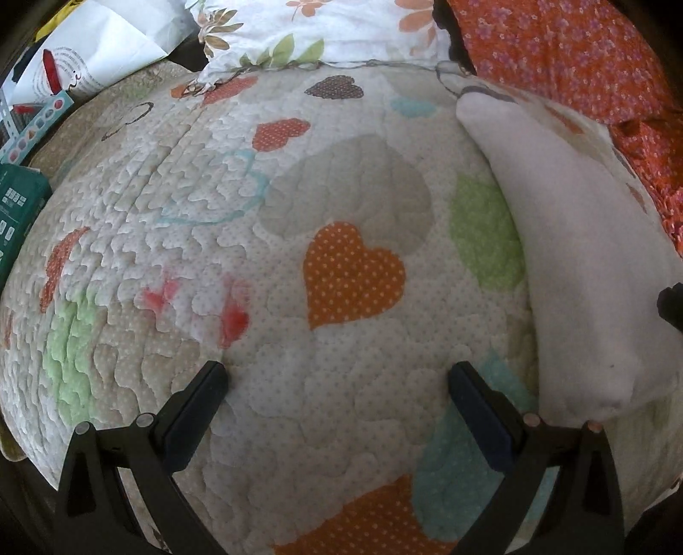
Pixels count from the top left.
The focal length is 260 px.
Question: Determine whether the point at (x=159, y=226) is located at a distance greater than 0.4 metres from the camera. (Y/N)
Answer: N

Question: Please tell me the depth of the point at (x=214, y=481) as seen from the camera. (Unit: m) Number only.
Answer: 0.084

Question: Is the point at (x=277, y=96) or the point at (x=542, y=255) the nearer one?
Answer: point at (x=542, y=255)

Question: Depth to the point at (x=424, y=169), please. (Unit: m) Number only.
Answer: 0.175

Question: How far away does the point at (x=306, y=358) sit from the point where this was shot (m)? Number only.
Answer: 0.113

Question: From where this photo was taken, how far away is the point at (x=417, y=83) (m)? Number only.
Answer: 0.261

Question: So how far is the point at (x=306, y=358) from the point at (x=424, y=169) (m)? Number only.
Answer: 0.156

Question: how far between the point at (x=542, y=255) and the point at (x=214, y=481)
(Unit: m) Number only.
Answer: 0.196

